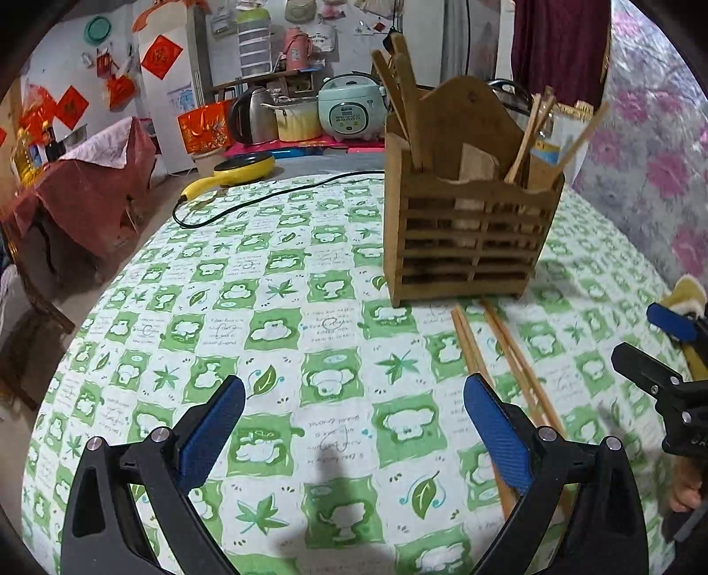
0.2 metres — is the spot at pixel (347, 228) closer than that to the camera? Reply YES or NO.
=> NO.
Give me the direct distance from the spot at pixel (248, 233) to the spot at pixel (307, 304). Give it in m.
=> Approximately 0.169 metres.
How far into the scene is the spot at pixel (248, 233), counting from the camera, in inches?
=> Approximately 13.3 inches.
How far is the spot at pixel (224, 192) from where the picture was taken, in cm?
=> Approximately 49.1 centimetres.
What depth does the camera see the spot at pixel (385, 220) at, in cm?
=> Approximately 24.5 centimetres.
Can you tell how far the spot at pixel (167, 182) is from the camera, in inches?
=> Approximately 74.5 inches.
